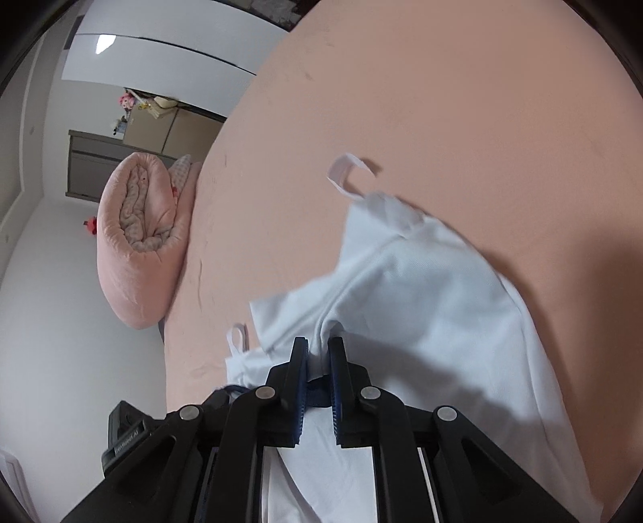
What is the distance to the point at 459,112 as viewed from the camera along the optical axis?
12.3 centimetres

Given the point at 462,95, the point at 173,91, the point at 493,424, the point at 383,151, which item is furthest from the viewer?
the point at 173,91

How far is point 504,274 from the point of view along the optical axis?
10.1 cm

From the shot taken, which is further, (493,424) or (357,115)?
(357,115)

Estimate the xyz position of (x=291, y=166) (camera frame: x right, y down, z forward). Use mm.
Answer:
(-37, -144, 285)

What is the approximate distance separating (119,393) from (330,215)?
6.643ft

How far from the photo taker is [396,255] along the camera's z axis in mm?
95

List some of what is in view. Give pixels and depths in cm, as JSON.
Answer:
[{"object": "pink bed", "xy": [462, 101], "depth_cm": 12.1}]

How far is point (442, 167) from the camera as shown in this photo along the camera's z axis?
0.439 feet

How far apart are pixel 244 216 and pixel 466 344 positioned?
0.361 meters

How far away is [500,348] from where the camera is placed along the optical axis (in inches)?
3.02

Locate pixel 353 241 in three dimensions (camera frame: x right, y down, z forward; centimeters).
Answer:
(1.5, -1.9, 11.5)

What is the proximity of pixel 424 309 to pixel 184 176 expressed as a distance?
3.637 feet

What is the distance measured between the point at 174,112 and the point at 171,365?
1.558 metres

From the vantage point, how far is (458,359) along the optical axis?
8.9cm

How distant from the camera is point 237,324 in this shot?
31.9 centimetres

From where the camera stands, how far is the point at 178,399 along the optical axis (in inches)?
25.65

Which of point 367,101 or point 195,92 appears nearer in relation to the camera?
point 367,101
